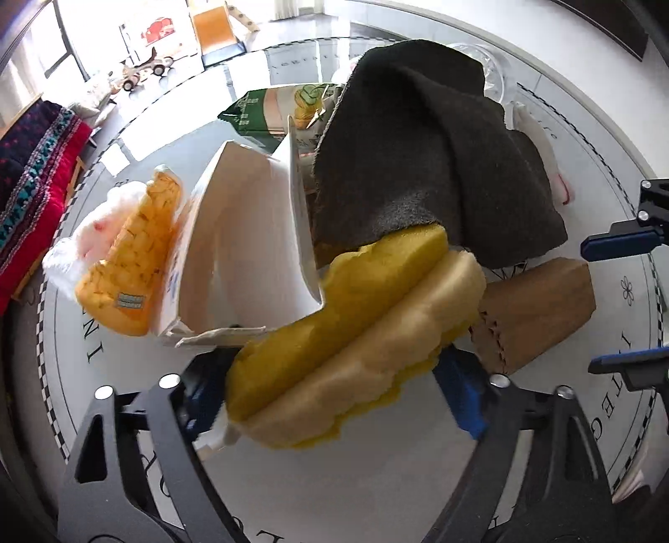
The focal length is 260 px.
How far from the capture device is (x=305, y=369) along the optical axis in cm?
7.5

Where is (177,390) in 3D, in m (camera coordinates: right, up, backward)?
(-0.050, -0.039, -0.064)

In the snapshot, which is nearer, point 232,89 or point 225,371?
point 225,371

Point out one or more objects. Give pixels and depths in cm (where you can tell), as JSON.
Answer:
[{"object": "green packet", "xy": [268, 109]}, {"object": "orange snack bag", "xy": [134, 259], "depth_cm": 9.1}, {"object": "torn white carton", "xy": [243, 242]}]

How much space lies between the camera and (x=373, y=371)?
72 mm

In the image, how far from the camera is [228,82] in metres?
0.28

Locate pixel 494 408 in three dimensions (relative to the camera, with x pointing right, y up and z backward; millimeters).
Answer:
(44, -40, -54)

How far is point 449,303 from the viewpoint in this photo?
0.221 feet

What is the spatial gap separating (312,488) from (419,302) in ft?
0.38

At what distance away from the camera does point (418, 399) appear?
4.71 inches

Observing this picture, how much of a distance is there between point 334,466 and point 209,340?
0.09m

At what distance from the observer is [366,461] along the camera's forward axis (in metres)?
0.10

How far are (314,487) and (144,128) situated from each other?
1.433ft

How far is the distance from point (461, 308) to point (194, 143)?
11.02 inches

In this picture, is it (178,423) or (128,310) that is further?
(128,310)

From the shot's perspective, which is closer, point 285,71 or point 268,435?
point 268,435

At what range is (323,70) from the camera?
0.924ft

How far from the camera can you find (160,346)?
0.435 feet
